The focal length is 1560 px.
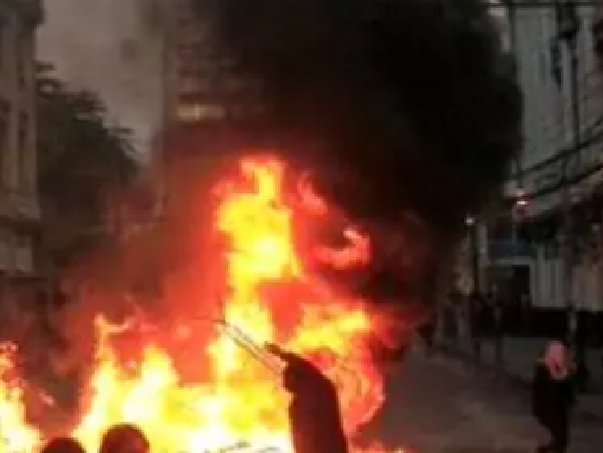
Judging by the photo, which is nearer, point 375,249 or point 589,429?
point 375,249

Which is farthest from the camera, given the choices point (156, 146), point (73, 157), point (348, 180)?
point (73, 157)

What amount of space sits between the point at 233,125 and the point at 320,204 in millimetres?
1541

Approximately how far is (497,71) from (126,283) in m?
6.10

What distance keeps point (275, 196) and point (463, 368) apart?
25.1m

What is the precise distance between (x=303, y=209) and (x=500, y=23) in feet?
19.8

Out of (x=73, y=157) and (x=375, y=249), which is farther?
(x=73, y=157)

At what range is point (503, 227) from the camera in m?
59.2

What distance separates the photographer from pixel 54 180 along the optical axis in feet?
208

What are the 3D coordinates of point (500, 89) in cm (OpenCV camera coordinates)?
(257, -177, 2018)

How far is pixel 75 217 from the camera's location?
61371 mm

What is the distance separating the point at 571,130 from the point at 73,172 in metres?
25.6

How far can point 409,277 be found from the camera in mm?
19558

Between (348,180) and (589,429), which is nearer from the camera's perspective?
(348,180)

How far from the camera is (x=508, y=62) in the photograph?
71.9ft

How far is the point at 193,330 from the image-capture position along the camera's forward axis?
1776 cm

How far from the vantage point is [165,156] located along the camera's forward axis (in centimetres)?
2174

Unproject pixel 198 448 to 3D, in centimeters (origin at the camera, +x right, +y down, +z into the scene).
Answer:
(-103, 220, 1570)

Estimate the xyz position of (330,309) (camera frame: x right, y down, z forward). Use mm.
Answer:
(336, 956, 18237)

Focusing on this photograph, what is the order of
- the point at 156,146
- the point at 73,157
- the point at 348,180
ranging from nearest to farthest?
the point at 348,180 → the point at 156,146 → the point at 73,157

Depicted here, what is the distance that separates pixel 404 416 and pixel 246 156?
9030mm

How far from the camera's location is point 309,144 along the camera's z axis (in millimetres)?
18310

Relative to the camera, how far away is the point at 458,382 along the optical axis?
36354 millimetres
